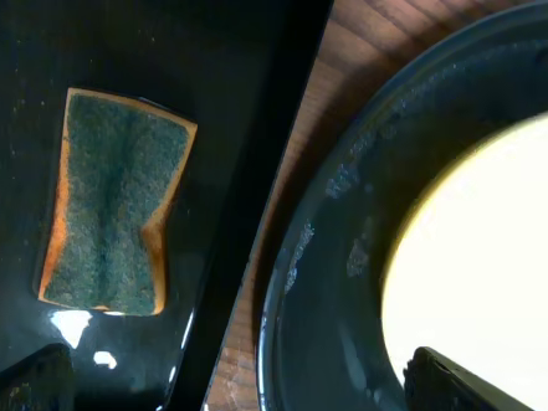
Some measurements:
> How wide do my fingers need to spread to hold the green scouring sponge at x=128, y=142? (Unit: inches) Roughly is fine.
2 in
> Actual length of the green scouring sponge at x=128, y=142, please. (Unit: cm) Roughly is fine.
9 cm
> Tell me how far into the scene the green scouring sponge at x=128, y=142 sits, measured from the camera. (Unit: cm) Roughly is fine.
16 cm
